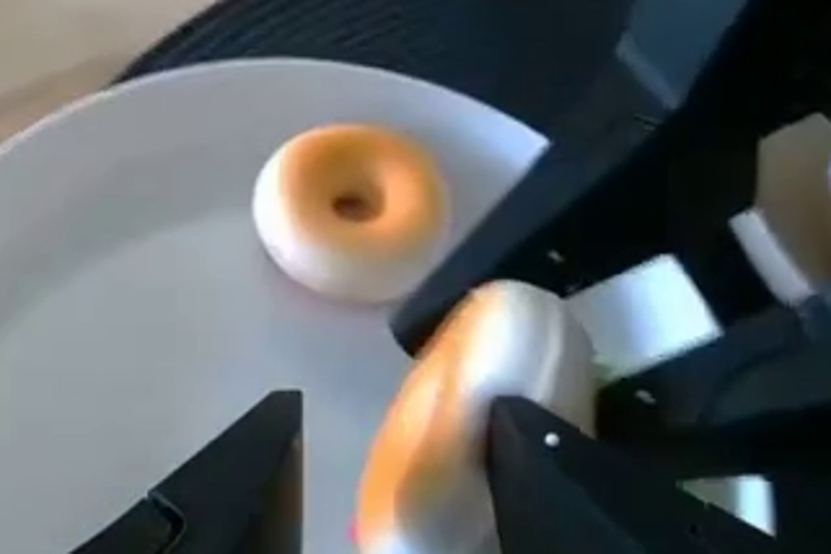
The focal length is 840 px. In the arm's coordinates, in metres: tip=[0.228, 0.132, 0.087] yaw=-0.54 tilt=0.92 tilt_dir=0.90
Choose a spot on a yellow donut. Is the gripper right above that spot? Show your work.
Yellow donut: at (467, 441)
Going straight down, the gripper lands at: (397, 467)
Offset right in the image ≈ 0.009 m
Offset up in the image ≈ 0.002 m
Image right, in the arm's axes = (cos(yaw), sin(yaw)) = (cos(-0.54), sin(-0.54)) = (0.858, -0.514)
Image up, in the arm's axes = (-sin(yaw), cos(yaw)) = (0.514, 0.858)
Move = offset right · image right + offset up · image up = 0.009 · (0.858, -0.514) + 0.002 · (0.514, 0.858) = (0.009, -0.003) m
New position = tip + move = (0.228, 0.132) + (0.009, -0.003) = (0.237, 0.129) m
Distance to move = √(0.009² + (-0.003)²) = 0.009 m
Lined up (within 0.02 m)? 0.009 < 0.02, so yes
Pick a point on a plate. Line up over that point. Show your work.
Plate: at (22, 361)
Going straight down, the gripper lands at: (397, 467)
Offset right in the image ≈ -0.071 m
Offset up in the image ≈ 0.049 m
Image right, in the arm's axes = (cos(yaw), sin(yaw)) = (cos(-0.54), sin(-0.54)) = (0.858, -0.514)
Image up, in the arm's axes = (-sin(yaw), cos(yaw)) = (0.514, 0.858)
Move = offset right · image right + offset up · image up = -0.071 · (0.858, -0.514) + 0.049 · (0.514, 0.858) = (-0.036, 0.079) m
New position = tip + move = (0.228, 0.132) + (-0.036, 0.079) = (0.192, 0.211) m
Distance to move = √((-0.036)² + 0.079²) = 0.087 m
Lined up before the move (within 0.02 m)? 0.087 ≥ 0.02, so no
